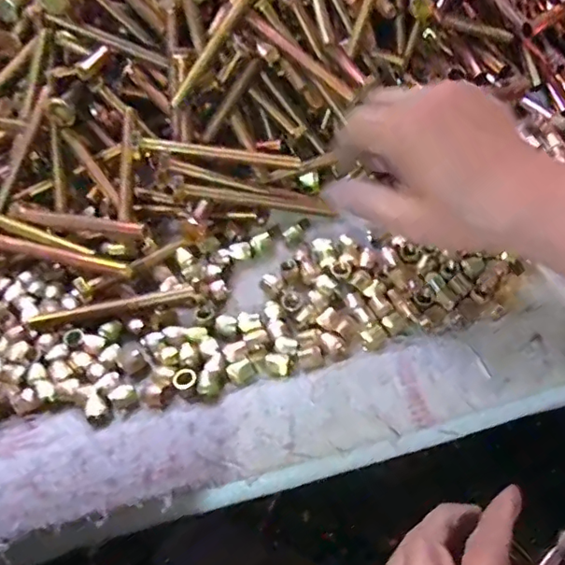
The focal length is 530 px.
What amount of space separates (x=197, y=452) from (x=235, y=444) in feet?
0.07

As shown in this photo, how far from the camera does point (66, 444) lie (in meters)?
0.29

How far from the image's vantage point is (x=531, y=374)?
0.886 ft

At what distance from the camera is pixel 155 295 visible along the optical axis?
33.0 centimetres

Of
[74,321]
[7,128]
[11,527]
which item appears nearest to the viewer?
[11,527]

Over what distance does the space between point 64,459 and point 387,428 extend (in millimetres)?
169

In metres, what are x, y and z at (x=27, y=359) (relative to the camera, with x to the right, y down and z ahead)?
(-0.148, 0.046, 0.327)

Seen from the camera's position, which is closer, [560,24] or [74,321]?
[74,321]

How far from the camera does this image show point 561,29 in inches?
15.19

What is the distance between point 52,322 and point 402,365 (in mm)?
208

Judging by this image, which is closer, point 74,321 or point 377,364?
point 377,364

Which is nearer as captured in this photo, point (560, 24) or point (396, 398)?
point (396, 398)

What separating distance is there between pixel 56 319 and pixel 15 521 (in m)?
0.11

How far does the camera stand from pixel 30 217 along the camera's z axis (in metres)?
0.37

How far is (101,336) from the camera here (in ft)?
1.07

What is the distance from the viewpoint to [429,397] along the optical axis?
0.909 feet

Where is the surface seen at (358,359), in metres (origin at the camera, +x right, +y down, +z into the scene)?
(0.043, 0.044, 0.295)

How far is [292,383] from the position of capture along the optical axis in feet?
0.96

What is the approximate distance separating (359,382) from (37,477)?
17.3cm

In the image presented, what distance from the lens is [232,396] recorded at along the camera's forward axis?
0.29m

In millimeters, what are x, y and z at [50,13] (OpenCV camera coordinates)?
(-147, -171, 380)

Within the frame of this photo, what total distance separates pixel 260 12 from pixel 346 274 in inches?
7.29

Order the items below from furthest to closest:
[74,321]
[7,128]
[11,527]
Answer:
[7,128], [74,321], [11,527]
